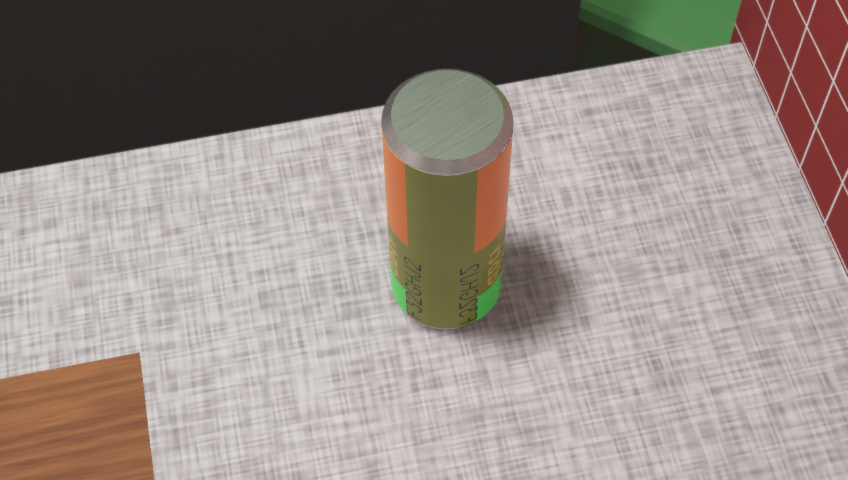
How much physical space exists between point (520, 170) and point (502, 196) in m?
0.125

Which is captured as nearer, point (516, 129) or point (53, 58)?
point (516, 129)

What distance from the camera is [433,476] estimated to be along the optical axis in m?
0.595

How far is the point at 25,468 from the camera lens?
23.58 inches

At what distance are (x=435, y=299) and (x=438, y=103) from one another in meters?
0.107

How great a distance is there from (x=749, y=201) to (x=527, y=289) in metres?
0.124

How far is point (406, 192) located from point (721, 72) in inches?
9.80

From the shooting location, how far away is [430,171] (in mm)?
525

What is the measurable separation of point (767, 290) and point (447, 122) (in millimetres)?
204

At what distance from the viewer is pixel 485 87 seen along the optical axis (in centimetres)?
54.2

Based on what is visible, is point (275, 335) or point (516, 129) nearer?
point (275, 335)

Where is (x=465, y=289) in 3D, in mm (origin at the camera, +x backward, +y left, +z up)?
(-602, -19, -22)

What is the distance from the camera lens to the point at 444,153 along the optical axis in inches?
20.66

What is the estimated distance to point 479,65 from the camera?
1.172m

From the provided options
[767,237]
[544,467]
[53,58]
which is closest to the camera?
[544,467]

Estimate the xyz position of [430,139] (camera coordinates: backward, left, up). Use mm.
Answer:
(-529, -3, 40)

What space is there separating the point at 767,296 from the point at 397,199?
0.200m

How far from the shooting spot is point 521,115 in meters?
0.703

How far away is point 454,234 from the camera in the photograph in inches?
22.10

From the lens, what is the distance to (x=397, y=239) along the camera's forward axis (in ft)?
1.920

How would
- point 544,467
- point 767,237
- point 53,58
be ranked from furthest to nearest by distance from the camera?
1. point 53,58
2. point 767,237
3. point 544,467

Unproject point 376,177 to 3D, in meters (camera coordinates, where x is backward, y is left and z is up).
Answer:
(-0.683, 0.024, 0.032)

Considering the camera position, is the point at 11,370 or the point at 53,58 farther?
the point at 53,58
